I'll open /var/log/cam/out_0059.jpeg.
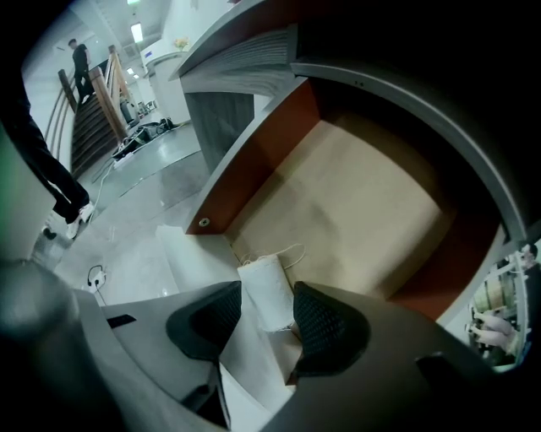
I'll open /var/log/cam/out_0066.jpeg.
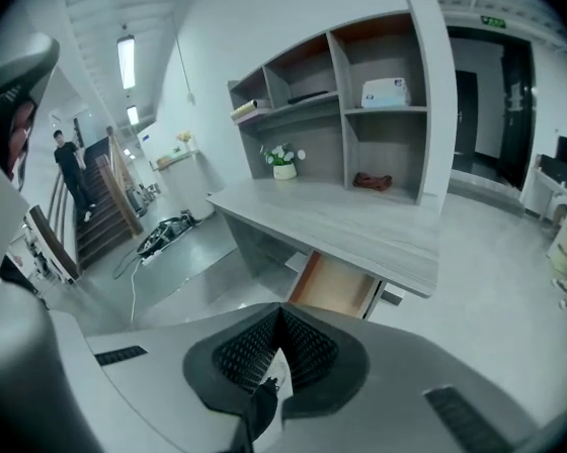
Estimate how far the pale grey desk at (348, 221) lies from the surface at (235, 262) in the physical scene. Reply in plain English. Somewhere around 1108 millimeters.
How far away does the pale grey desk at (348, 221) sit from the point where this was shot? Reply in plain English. Its depth is about 538 millimeters.
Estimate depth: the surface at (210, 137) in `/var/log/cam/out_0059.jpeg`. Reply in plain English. Somewhere near 700 millimeters.
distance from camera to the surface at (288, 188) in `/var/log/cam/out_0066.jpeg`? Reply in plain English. Somewhere near 907 millimeters.
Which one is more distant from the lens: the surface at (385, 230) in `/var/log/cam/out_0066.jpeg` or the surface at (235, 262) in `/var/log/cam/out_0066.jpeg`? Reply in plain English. Looks like the surface at (235, 262) in `/var/log/cam/out_0066.jpeg`.
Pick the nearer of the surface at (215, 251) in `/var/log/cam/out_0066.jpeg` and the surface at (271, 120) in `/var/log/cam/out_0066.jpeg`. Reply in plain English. The surface at (271, 120) in `/var/log/cam/out_0066.jpeg` is nearer the lens.
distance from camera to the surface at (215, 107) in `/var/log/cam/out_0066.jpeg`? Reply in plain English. Its depth is about 1309 millimeters.
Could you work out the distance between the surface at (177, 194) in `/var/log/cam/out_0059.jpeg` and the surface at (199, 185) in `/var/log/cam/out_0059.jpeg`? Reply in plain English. Straight line: 188 millimeters.
